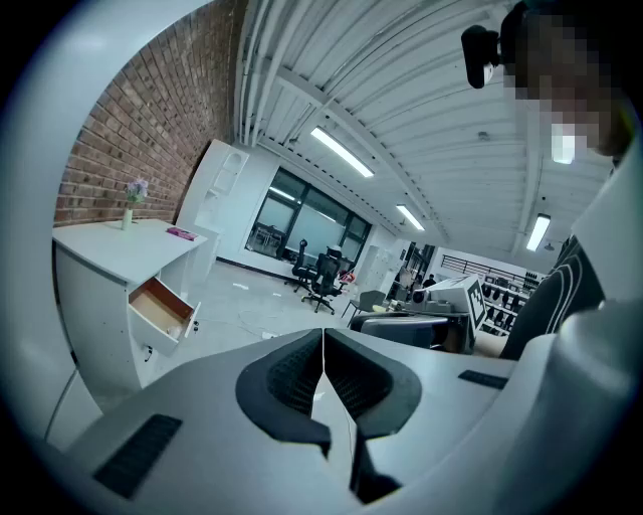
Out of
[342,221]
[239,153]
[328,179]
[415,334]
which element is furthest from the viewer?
[342,221]

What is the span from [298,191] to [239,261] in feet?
7.979

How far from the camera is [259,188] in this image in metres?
3.315

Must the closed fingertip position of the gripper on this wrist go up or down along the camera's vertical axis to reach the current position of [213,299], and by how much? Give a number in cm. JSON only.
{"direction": "down", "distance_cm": 53.7}

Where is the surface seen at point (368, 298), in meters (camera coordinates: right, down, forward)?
(0.789, 0.737, 2.509)

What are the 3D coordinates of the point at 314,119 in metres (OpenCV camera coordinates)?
(-0.125, -2.281, 2.033)

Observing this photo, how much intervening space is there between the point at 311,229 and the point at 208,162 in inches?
124.19

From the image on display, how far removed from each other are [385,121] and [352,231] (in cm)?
360.2

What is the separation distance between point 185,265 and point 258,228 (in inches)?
110.45

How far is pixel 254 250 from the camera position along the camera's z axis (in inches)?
147.96

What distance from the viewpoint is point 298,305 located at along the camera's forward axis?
2798 mm

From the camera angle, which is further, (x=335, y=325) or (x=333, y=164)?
(x=333, y=164)

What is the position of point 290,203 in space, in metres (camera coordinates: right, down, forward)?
(-0.868, -1.428, 4.004)

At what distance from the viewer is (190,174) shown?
1562 millimetres

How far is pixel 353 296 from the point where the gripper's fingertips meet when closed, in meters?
4.907

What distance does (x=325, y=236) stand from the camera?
15.450 feet

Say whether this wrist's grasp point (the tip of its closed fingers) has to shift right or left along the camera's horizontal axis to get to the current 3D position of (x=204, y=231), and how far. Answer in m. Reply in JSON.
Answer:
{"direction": "left", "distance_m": 1.689}

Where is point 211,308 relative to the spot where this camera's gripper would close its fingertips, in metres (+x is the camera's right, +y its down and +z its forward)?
(-1.361, 0.591, 1.450)

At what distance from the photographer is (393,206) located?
13.073 ft

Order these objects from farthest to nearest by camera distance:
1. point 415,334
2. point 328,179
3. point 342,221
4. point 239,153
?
point 342,221 > point 328,179 > point 239,153 > point 415,334

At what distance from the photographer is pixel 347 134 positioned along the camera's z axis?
7.019 feet

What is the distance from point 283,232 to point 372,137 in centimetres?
307.7

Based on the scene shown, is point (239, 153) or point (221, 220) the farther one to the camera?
point (221, 220)

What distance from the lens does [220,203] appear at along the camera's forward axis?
2.962 m

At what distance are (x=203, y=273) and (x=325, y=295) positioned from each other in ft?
7.119

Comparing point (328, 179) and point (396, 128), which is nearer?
point (396, 128)

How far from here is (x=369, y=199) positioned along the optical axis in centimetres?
431.3
